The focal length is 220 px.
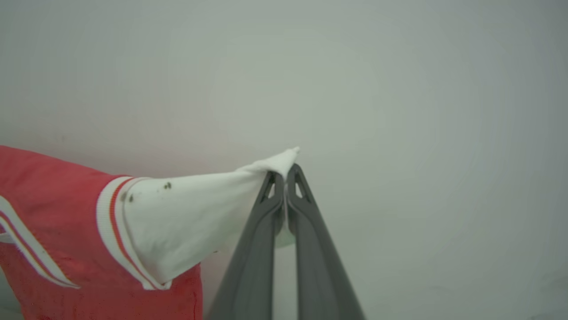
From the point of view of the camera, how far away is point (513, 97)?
242 mm

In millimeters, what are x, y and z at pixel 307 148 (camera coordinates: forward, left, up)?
(256, -29, 11)

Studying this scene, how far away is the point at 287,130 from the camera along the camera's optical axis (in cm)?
25.0

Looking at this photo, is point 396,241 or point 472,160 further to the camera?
point 396,241

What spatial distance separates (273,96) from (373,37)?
12.5cm

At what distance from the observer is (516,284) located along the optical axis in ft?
1.064

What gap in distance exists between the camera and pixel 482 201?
272mm

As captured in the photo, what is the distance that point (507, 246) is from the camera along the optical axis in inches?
11.61

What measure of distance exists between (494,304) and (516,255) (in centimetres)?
11.1

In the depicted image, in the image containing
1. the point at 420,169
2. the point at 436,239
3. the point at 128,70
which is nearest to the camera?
the point at 128,70

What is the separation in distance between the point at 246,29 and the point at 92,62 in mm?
178

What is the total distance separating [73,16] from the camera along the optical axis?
22.1cm

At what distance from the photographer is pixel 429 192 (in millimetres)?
269

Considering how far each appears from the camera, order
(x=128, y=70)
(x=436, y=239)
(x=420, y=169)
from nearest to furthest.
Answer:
(x=128, y=70) → (x=420, y=169) → (x=436, y=239)

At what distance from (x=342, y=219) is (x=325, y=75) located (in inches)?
7.21

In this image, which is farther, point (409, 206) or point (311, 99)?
point (409, 206)

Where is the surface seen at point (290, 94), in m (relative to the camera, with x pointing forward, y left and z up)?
(0.245, -0.009, 0.073)

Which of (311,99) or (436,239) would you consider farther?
(436,239)

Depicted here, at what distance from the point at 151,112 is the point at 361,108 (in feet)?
0.803

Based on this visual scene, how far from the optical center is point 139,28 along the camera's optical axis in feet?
0.741

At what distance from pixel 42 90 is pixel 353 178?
39.5 cm

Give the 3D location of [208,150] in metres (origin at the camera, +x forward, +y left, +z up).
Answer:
(0.262, 0.090, 0.009)

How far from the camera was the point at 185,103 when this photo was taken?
24.4 centimetres
